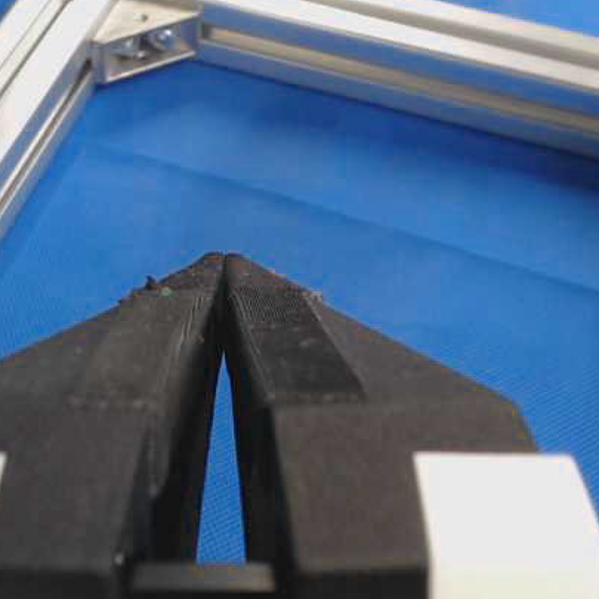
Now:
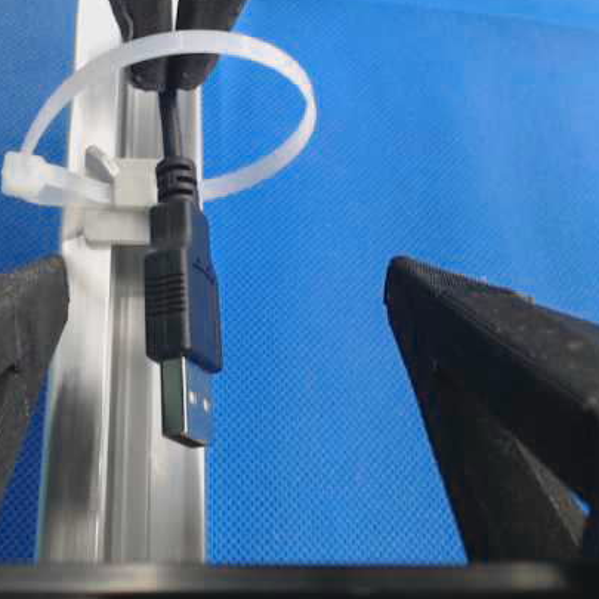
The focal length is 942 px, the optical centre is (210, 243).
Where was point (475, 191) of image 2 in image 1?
out of view
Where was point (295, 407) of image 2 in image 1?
out of view
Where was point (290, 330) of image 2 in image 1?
out of view
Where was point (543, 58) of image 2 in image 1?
out of view
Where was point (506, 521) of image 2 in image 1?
on the gripper
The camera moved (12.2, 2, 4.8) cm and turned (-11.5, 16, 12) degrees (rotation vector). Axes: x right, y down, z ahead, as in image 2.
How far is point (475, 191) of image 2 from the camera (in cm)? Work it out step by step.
In image 1: out of view, so can't triangulate
Depth ≈ 24.9 cm
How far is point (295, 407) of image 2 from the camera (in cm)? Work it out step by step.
In image 1: out of view, so can't triangulate
Depth ≈ 21.0 cm
